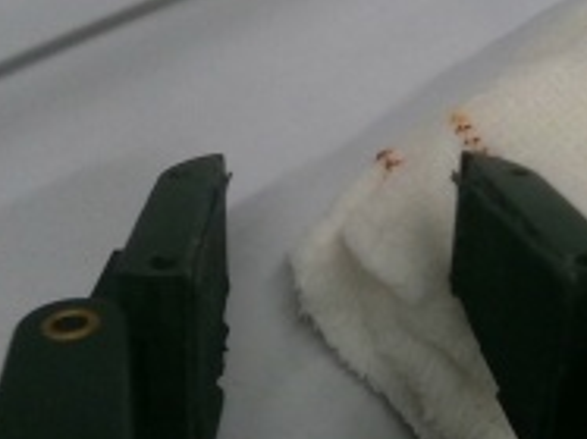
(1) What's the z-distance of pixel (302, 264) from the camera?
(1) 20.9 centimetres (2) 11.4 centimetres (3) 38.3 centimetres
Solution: (2)
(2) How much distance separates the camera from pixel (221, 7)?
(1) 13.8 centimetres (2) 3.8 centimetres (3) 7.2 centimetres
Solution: (1)
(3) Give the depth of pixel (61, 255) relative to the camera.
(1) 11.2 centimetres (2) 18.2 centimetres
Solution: (1)
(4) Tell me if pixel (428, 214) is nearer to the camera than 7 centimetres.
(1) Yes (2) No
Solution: (2)
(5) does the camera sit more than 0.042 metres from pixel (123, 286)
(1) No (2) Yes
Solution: (2)
